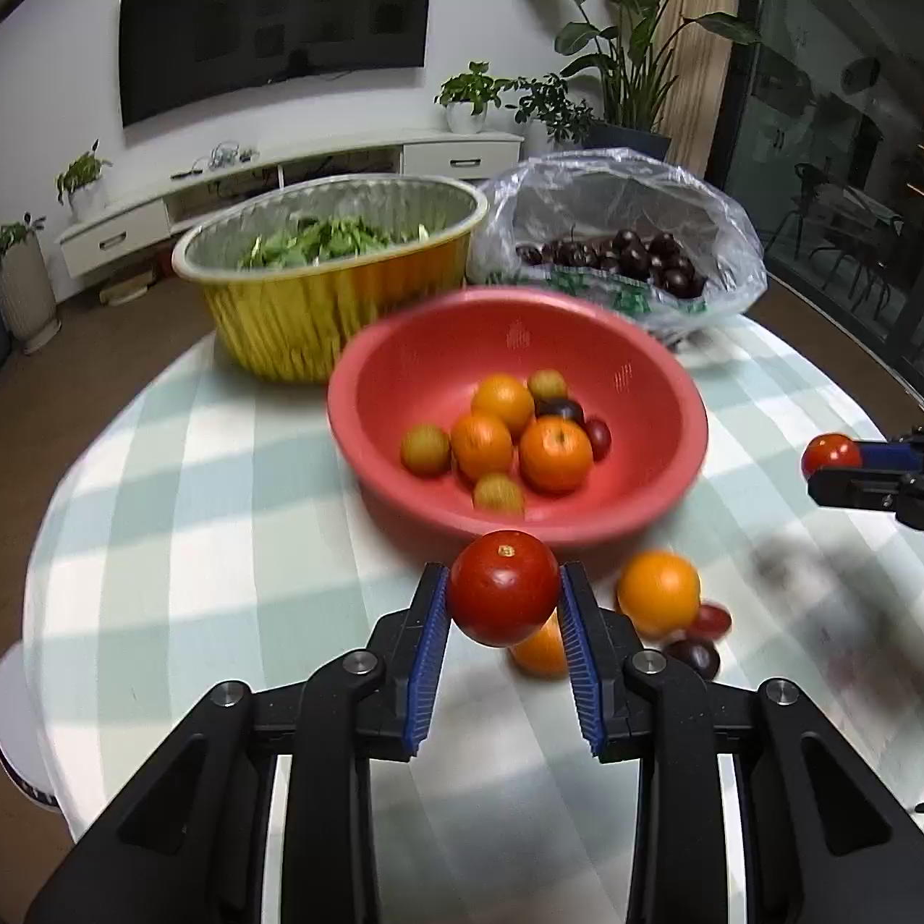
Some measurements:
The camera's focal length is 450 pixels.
Q1. To check whether a tray fits between them, you run a ruler from the small red fruit at (710, 619) toward the red tomato at (504, 598). Which way in the picture does it point, right or left?
A1. left

Q2. If a sideways scanning beam hits the red tomato at (504, 598) after the small red fruit at (710, 619), is it travelling toward the left or right?
A2. left

